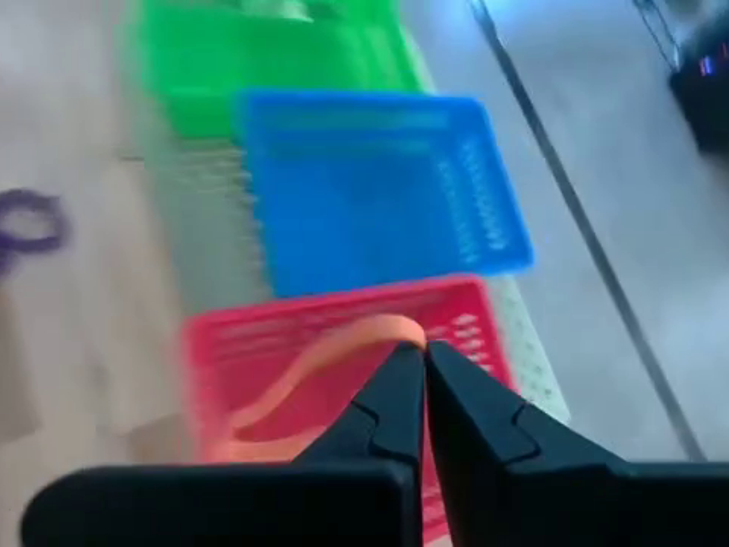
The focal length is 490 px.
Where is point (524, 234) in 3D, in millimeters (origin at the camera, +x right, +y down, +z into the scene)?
(91, -22, 274)

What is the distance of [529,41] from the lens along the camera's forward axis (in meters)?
2.04

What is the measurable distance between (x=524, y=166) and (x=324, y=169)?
1.66 m

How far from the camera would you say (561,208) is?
5.932 feet

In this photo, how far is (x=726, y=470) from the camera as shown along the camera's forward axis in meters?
0.03

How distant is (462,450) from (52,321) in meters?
0.36

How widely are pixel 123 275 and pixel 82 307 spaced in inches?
1.39

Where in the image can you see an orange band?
(322, 365)

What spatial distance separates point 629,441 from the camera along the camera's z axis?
1.58 metres

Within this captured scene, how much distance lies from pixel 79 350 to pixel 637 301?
1904mm

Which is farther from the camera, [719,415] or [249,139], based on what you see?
[719,415]

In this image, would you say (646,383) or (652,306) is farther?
(652,306)

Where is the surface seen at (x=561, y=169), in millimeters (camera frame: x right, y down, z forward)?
(767, -405, 1871)

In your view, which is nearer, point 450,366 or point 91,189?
point 450,366

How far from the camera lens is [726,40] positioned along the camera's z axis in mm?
2110

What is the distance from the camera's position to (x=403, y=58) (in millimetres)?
290

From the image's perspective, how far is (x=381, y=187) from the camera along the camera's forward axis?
1.036 feet

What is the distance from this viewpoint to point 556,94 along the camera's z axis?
199.5 centimetres
